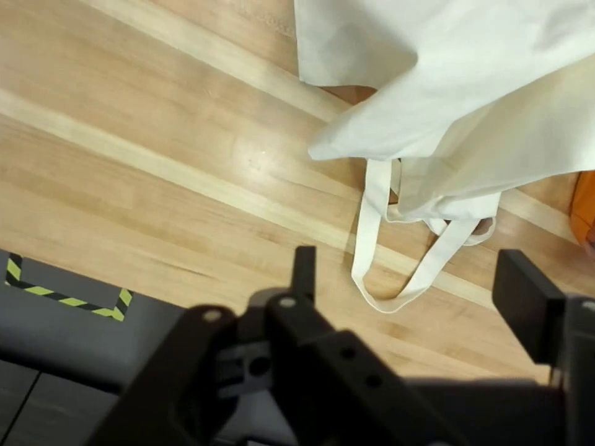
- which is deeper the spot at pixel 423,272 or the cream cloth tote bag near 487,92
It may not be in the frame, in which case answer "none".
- the spot at pixel 423,272
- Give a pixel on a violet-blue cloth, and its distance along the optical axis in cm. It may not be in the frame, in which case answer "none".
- none
